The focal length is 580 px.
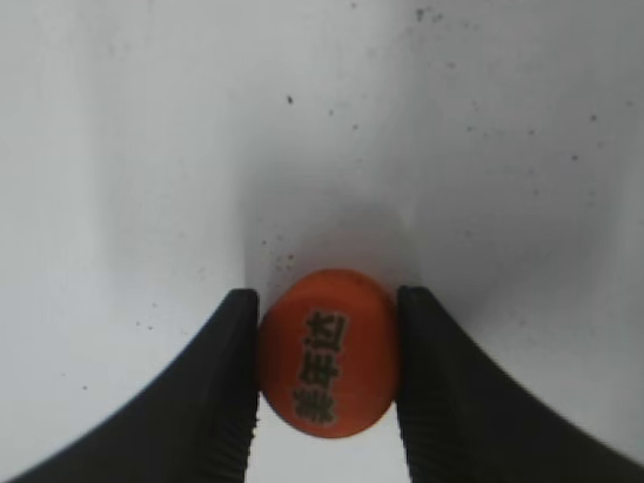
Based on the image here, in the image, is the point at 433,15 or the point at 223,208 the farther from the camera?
the point at 223,208

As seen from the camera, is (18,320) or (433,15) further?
(18,320)

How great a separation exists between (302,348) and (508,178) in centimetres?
5.1

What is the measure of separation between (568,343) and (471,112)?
51mm

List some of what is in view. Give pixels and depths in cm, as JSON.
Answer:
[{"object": "orange-red cap", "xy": [328, 351], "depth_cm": 10.7}]

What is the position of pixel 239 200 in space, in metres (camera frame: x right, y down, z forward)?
(-0.018, -0.009, 0.125)

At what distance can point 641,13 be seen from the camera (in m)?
0.096

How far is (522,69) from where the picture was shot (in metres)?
0.103

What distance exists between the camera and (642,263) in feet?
0.360

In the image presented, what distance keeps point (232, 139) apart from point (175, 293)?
1.58 inches

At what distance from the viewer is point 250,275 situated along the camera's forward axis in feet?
0.429

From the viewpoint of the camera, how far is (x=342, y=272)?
121 mm

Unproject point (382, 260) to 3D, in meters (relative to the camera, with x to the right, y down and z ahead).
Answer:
(0.013, 0.004, 0.122)

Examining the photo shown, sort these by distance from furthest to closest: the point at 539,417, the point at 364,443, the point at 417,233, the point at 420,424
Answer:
1. the point at 364,443
2. the point at 417,233
3. the point at 420,424
4. the point at 539,417

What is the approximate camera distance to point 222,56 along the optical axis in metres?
0.116

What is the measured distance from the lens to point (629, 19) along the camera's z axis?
0.317ft

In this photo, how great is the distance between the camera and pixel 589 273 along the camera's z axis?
0.113 m

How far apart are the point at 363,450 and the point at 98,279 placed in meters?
0.075
